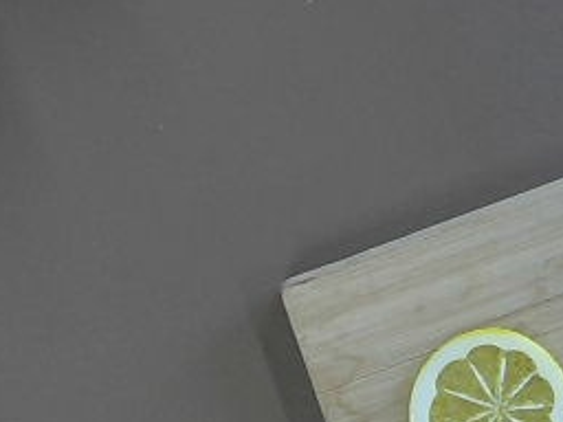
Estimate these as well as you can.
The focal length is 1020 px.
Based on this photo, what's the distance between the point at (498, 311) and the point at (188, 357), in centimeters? 11.5 cm.
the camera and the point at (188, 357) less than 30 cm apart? No.
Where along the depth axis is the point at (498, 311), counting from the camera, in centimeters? 36.7 cm.
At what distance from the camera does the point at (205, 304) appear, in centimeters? 38.4 cm.
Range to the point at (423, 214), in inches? 15.1 in.
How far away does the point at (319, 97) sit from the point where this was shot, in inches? 15.1 in.
